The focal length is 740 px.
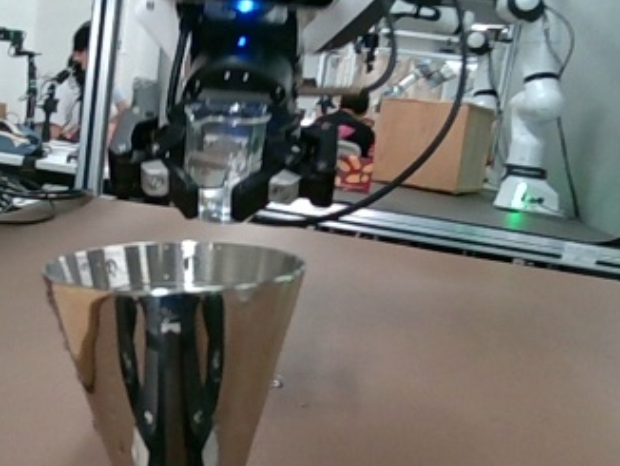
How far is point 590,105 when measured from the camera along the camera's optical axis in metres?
2.540

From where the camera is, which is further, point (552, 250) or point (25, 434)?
point (552, 250)

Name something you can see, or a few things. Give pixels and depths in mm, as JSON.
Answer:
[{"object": "jigger", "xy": [175, 358], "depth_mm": 114}]

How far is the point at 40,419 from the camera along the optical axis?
386 millimetres

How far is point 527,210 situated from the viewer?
8.154 ft

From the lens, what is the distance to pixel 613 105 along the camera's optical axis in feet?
7.727

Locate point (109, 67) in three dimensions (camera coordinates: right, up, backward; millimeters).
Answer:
(-353, 290, -1275)

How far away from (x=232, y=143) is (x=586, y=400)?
1.173 feet

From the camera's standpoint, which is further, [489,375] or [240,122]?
[489,375]

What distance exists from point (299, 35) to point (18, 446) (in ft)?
0.905

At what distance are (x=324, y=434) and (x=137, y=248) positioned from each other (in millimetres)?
307

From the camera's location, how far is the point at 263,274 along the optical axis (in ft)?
0.486

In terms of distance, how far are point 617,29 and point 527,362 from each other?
2.090 meters

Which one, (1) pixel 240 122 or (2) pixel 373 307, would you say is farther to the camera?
(2) pixel 373 307

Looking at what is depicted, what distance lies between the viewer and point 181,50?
424 millimetres

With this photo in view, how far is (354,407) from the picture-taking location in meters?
0.485

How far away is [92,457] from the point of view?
1.164ft

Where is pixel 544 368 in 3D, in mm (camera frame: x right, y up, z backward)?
(202, -118, -659)
